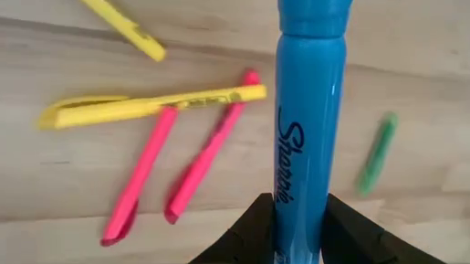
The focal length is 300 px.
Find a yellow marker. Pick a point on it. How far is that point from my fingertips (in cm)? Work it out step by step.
Where the fingertips would meet: pixel (299, 209), depth ~ 11.0 cm
Yellow marker: pixel (89, 110), depth ~ 17.3 cm
Forward = object depth - fingertip depth = 17.3 - 11.0 = 6.3 cm
Right of the fingertips ~ -11.7 cm
Down from the fingertips ~ -4.7 cm
Total distance = sqrt(forward**2 + right**2 + down**2) = sqrt(6.3**2 + (-11.7)**2 + (-4.7)**2) = 14.1 cm
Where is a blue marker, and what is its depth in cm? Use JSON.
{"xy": [315, 10], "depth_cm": 6.2}
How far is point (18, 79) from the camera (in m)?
0.162
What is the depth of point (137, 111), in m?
0.180
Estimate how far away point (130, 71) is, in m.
0.178
